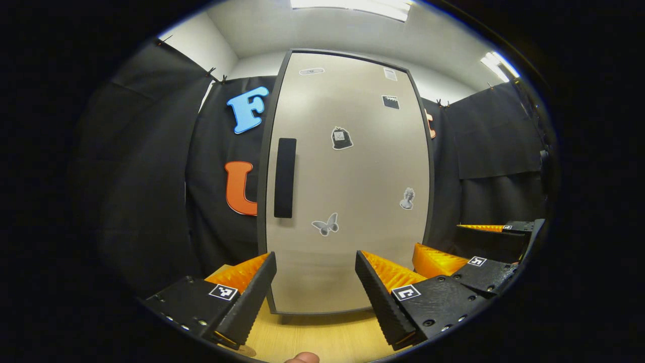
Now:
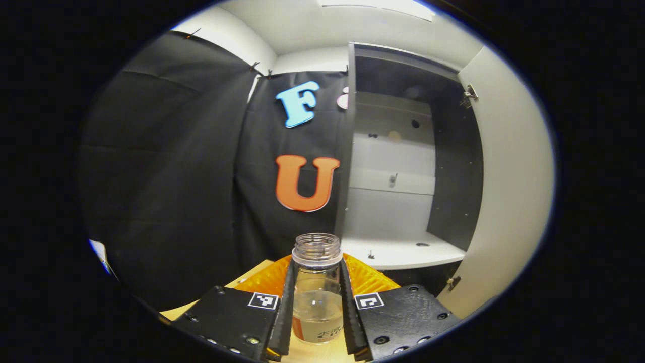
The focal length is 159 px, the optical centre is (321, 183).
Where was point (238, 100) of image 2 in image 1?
[191, 107]
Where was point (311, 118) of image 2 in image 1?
[258, 124]
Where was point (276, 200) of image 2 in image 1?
[227, 206]
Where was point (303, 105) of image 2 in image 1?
[252, 110]
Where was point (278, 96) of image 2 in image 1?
[229, 102]
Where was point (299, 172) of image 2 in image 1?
[246, 178]
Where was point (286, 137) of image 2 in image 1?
[234, 144]
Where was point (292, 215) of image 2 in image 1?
[241, 219]
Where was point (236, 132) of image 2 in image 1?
[188, 140]
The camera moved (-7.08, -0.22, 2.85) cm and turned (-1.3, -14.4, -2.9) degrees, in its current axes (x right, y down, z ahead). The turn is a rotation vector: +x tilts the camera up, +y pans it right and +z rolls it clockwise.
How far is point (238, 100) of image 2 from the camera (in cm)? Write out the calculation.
Same point in image 1: (191, 107)
Lens distortion: too large to triangulate
Estimated depth ≈ 68.0 cm
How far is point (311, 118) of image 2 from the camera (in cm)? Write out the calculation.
Same point in image 1: (258, 124)
Lens distortion: too large to triangulate
Estimated depth ≈ 75.9 cm
